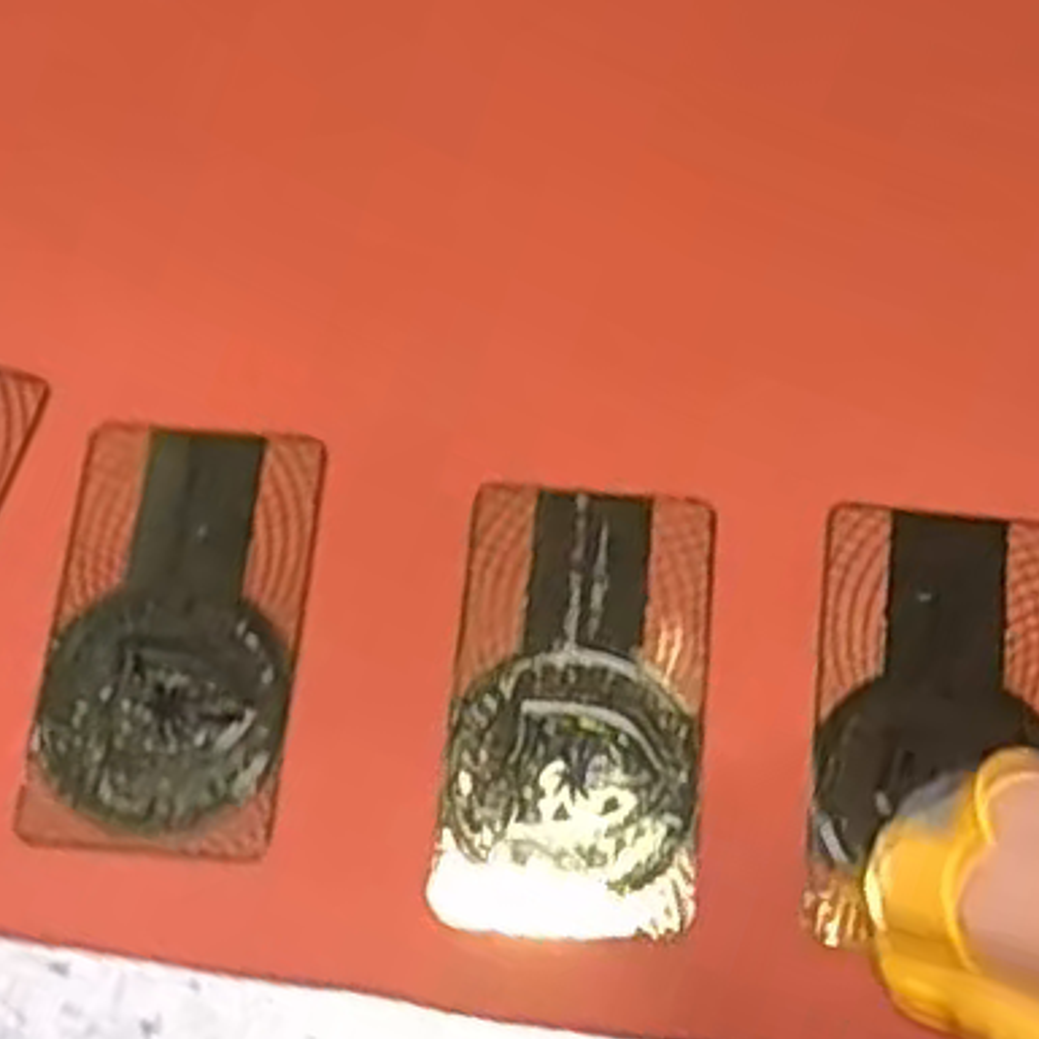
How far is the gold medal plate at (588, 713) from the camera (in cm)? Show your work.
Edge pixels: (591, 491), (556, 941)
True size: about 8.7 cm
Size in the image = sqrt((591 - 556)^2 + (941 - 491)^2) = 451 px
Focal length: about 1550 px
Depth = focal length * true size / size in the image = 1550 * 8.7 / 451 = 29.9 cm
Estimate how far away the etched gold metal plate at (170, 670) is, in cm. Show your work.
Edge pixels: (202, 431), (139, 852)
True size: about 8.3 cm
Size in the image = sqrt((202 - 139)^2 + (852 - 431)^2) = 426 px
Depth = focal length * true size / size in the image = 1550 * 8.3 / 426 = 30.2 cm
